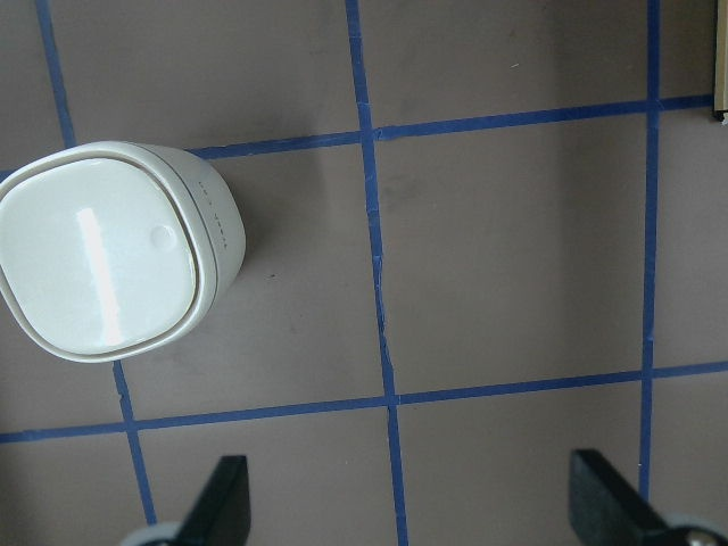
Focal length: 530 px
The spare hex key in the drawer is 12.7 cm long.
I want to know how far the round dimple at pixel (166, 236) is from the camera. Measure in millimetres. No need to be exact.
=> Roughly 313 mm from the viewpoint.
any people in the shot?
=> no, none visible
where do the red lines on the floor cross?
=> The lines are blue, not red, and they cross at several points in a grid.
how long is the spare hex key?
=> The spare hex key is 12.7 cm long.
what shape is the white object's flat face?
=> It's roughly a rectangle with heavily rounded corners.
